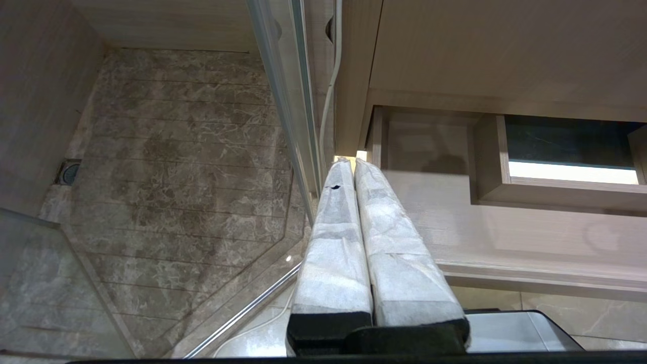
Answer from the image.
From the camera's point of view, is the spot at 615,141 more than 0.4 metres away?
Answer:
Yes
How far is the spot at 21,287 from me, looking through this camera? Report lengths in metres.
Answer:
0.843 metres
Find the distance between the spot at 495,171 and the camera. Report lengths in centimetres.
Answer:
61.2 centimetres
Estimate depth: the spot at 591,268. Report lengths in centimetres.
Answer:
65.5 centimetres
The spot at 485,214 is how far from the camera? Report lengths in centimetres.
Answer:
68.5 centimetres
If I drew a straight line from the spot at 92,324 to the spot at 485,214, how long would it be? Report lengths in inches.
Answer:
37.9 inches
